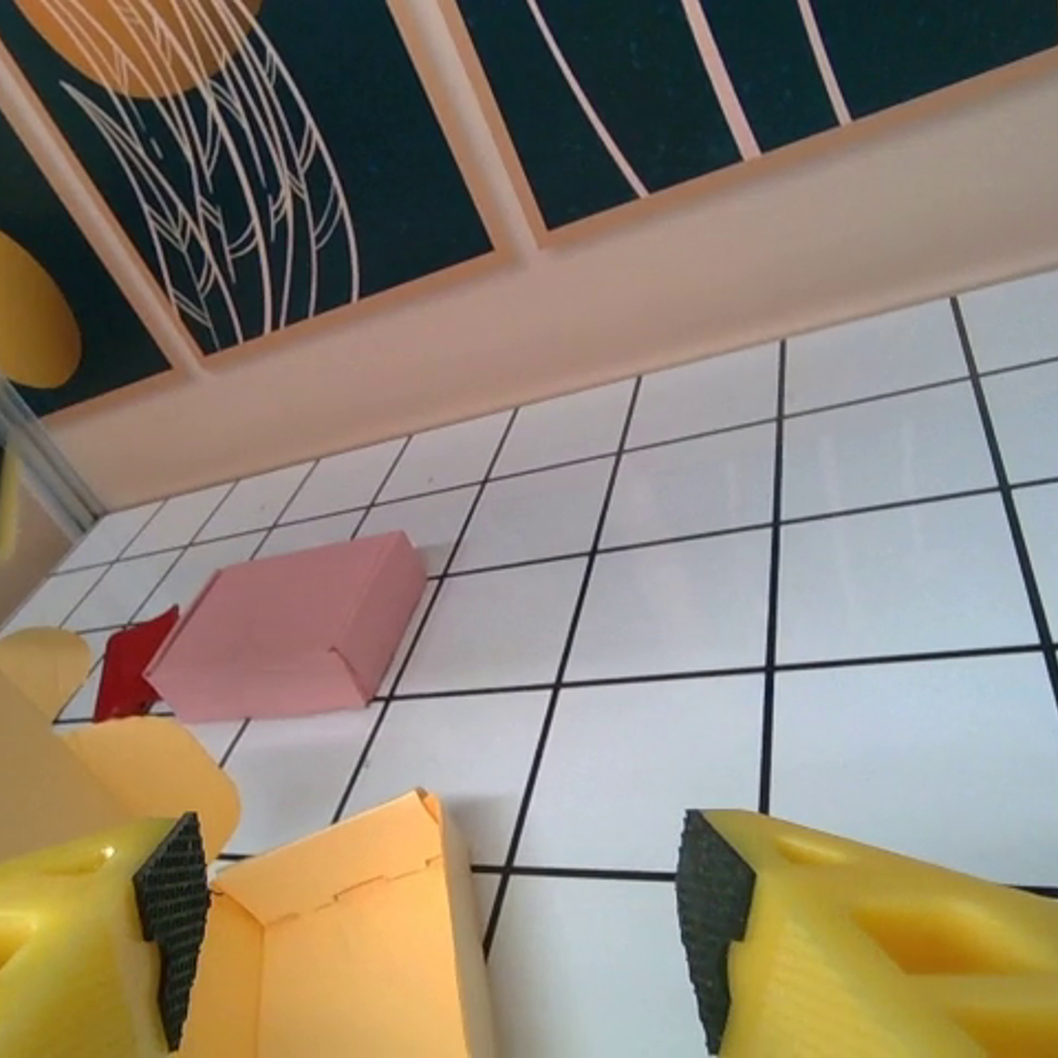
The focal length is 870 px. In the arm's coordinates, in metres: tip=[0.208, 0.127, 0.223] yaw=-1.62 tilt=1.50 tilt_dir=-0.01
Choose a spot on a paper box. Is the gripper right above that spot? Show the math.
Paper box: at (340, 953)
Spot straight below the gripper: below the picture
Gap right in the picture ~ -0.147 m
Gap up in the picture ~ 0.158 m
Picture right, in the arm's axes = (cos(yaw), sin(yaw)) = (cos(-1.62), sin(-1.62)) = (-0.049, -0.999)
Picture up, in the arm's axes = (-sin(yaw), cos(yaw)) = (0.999, -0.049)
Move = gap right * picture right + gap up * picture up = -0.147 * (-0.049, -0.999) + 0.158 * (0.999, -0.049) = (0.165, 0.139) m
Goal = tip + move = (0.208, 0.127) + (0.165, 0.139) = (0.373, 0.266) m
Length of the move = sqrt(0.165**2 + 0.139**2) = 0.216 m
Lined up (within 0.02 m)? 0.216 >= 0.02, so no
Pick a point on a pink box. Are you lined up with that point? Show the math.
Pink box: at (292, 633)
Spot straight below the gripper: below the picture
Gap right in the picture ~ -0.169 m
Gap up in the picture ~ 0.334 m
Picture right, in the arm's axes = (cos(yaw), sin(yaw)) = (cos(-1.62), sin(-1.62)) = (-0.049, -0.999)
Picture up, in the arm's axes = (-sin(yaw), cos(yaw)) = (0.999, -0.049)
Move = gap right * picture right + gap up * picture up = -0.169 * (-0.049, -0.999) + 0.334 * (0.999, -0.049) = (0.342, 0.152) m
Goal = tip + move = (0.208, 0.127) + (0.342, 0.152) = (0.550, 0.279) m
Length of the move = sqrt(0.342**2 + 0.152**2) = 0.374 m
Lined up (within 0.02 m)? 0.374 >= 0.02, so no
